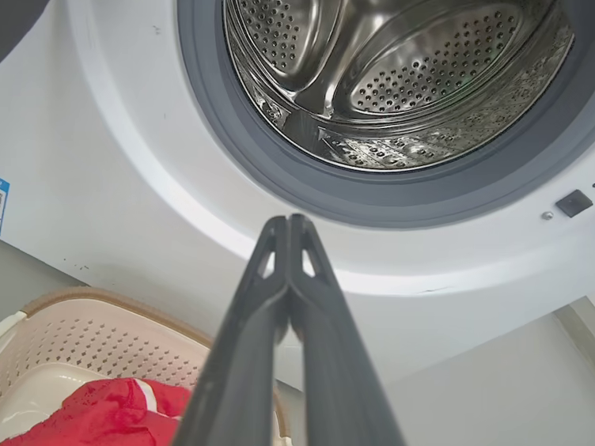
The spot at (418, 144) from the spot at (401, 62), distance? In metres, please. That's roughly 0.141 metres.
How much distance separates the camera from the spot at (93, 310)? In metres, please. 0.403 metres, roughly.
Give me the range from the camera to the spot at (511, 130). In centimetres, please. Roughly 36.3 centimetres.
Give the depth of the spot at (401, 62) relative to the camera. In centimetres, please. 65.0 centimetres, roughly.
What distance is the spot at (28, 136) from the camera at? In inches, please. Depth: 14.2 inches.
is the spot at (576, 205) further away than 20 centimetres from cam yep
